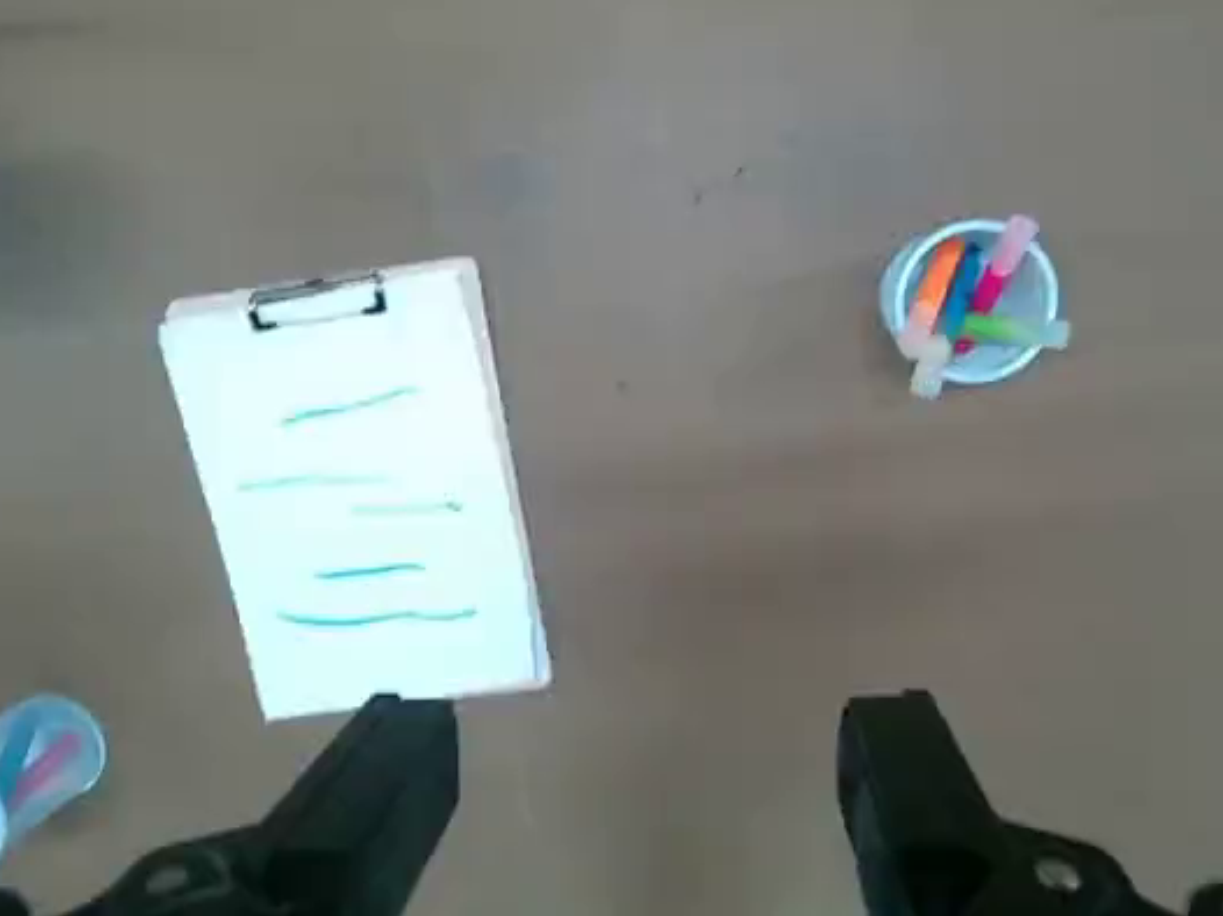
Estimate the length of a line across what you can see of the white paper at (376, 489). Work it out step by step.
True span: about 22.0 cm
Endpoints: (215, 520), (510, 465)
Span in pixels = sqrt((510 - 215)^2 + (520 - 465)^2) = 300 px
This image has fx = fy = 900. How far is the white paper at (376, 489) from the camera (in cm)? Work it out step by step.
Distance from the camera = focal length * true span / span in pixels = 900 * 22.0 / 300 = 66.0 cm
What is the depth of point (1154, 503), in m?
0.610
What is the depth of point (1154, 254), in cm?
58.2
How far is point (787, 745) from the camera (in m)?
0.652
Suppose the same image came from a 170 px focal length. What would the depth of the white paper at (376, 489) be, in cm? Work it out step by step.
Distance from the camera = focal length * true span / span in pixels = 170 * 22.0 / 300 = 12.5 cm
